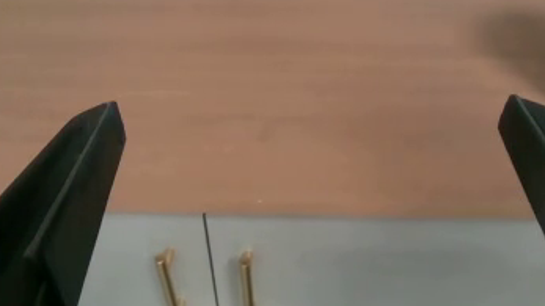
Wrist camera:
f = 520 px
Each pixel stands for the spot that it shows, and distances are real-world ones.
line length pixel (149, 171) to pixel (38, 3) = 412 mm
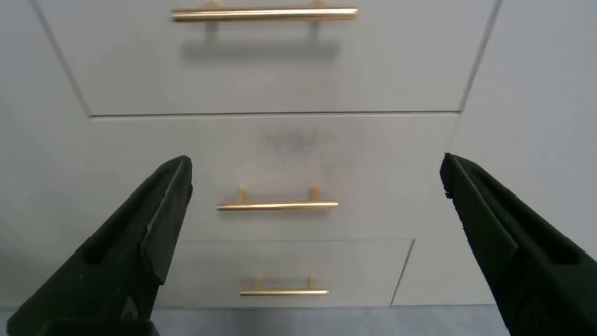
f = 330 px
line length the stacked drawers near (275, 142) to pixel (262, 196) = 91 mm
